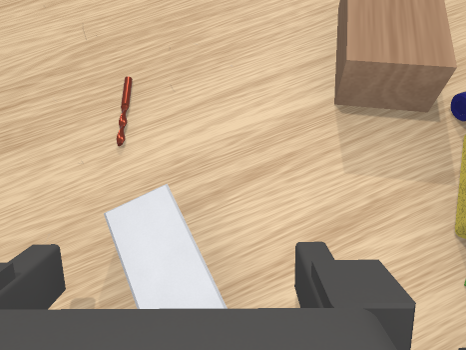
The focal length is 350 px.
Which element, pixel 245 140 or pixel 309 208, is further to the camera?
pixel 245 140

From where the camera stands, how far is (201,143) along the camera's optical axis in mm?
236

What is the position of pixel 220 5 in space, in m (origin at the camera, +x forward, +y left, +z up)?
(0.310, 0.011, 0.151)

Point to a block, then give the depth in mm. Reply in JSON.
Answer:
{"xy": [161, 254], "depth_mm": 170}

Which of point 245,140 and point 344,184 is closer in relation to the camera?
point 344,184

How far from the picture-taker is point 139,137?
0.795ft

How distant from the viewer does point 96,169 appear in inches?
9.11

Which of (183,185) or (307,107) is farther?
(307,107)

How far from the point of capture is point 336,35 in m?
0.281

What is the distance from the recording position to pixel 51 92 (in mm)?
270

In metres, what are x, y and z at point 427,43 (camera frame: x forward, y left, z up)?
(0.213, -0.120, 0.081)

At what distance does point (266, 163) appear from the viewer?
22.5cm

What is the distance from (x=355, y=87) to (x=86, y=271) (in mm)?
202

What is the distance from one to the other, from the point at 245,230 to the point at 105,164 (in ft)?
0.346

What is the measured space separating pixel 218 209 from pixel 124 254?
63mm

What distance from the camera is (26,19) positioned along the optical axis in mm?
319

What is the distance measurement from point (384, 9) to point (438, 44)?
0.044 metres

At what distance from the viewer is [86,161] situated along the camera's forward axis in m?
0.235
